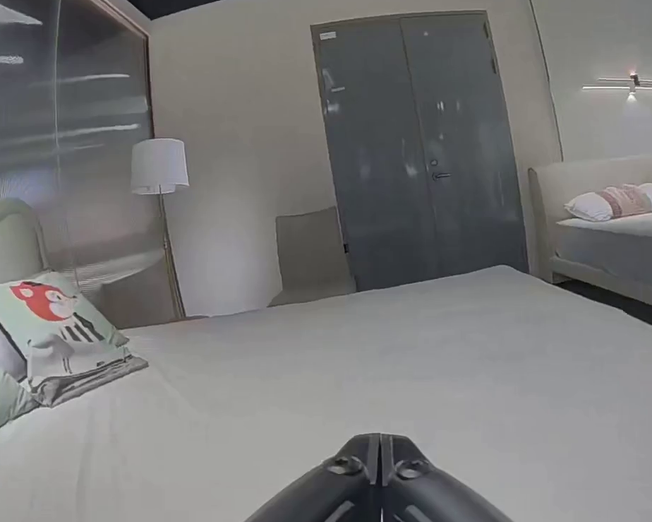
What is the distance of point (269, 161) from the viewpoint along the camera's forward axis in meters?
2.990

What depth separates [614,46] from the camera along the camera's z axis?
2.617 meters

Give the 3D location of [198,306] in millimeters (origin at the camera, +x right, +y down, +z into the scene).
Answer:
(-1023, 359, 3116)

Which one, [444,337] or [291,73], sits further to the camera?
[291,73]

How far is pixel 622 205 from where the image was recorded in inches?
88.43

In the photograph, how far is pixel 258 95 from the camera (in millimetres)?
2943

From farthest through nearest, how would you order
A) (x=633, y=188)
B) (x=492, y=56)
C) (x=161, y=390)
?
(x=492, y=56) > (x=633, y=188) > (x=161, y=390)

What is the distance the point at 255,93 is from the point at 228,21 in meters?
0.715

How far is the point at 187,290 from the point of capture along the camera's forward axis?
10.205ft

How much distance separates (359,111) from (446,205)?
3.222 ft

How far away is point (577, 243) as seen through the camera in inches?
91.87

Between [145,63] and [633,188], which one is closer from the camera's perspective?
[633,188]

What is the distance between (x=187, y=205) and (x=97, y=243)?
1.003 metres

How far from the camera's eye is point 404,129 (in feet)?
9.531

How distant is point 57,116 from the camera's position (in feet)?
6.039

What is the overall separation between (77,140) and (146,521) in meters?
2.282

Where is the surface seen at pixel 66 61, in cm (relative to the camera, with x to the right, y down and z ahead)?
(-158.6, -115.2, 190.7)

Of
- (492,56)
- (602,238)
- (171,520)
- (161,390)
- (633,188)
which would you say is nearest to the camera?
(171,520)

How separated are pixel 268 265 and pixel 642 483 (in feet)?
9.507

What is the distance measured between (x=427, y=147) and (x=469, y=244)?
2.699ft

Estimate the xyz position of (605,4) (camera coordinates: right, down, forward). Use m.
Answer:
(2.462, -2.419, 2.567)

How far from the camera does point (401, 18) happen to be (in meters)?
2.790

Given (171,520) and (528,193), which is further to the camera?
(528,193)
